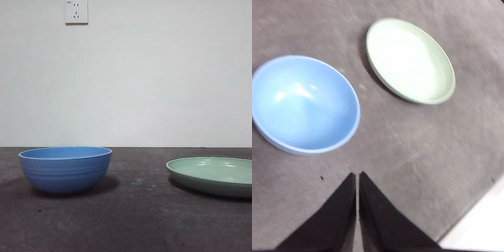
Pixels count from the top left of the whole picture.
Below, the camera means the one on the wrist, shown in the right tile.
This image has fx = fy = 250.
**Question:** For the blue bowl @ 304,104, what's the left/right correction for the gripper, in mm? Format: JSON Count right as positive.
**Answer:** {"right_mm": -76}

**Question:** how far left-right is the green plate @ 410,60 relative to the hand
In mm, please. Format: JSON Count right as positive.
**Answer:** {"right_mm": 107}

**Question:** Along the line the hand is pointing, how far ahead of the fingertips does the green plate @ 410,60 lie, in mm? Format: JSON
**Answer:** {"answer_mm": 422}

